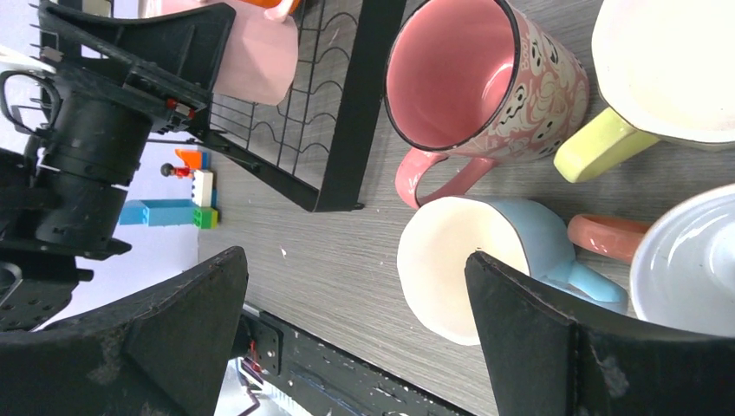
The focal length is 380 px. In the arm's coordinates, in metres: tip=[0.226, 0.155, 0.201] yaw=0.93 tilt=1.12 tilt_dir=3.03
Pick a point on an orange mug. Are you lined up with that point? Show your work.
Orange mug: pixel (608, 236)
Going straight down, the gripper lands at: (541, 238)
Error right in the picture ≈ 0.062 m
Error up in the picture ≈ 0.007 m
Picture right, in the arm's axes = (cos(yaw), sin(yaw)) = (cos(0.93), sin(0.93)) = (0.598, 0.802)
Picture up, in the arm's axes = (-sin(yaw), cos(yaw)) = (-0.802, 0.598)
Move = error right × picture right + error up × picture up = 0.062 × (0.598, 0.802) + 0.007 × (-0.802, 0.598) = (0.031, 0.054) m
New position = tip + move = (0.226, 0.155) + (0.031, 0.054) = (0.257, 0.209) m
Length of the move = √(0.031² + 0.054²) = 0.062 m
Lined up (within 0.02 m)? 0.062 ≥ 0.02, so no
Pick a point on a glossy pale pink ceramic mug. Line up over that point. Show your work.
Glossy pale pink ceramic mug: pixel (488, 84)
Going straight down, the gripper lands at: (541, 238)
Error right in the picture ≈ -0.032 m
Error up in the picture ≈ 0.120 m
Picture right, in the arm's axes = (cos(yaw), sin(yaw)) = (cos(0.93), sin(0.93)) = (0.598, 0.802)
Picture up, in the arm's axes = (-sin(yaw), cos(yaw)) = (-0.802, 0.598)
Move = error right × picture right + error up × picture up = -0.032 × (0.598, 0.802) + 0.120 × (-0.802, 0.598) = (-0.115, 0.046) m
New position = tip + move = (0.226, 0.155) + (-0.115, 0.046) = (0.111, 0.201) m
Length of the move = √((-0.115)² + 0.046²) = 0.124 m
Lined up to begin with (within 0.02 m)? 0.124 ≥ 0.02, so no
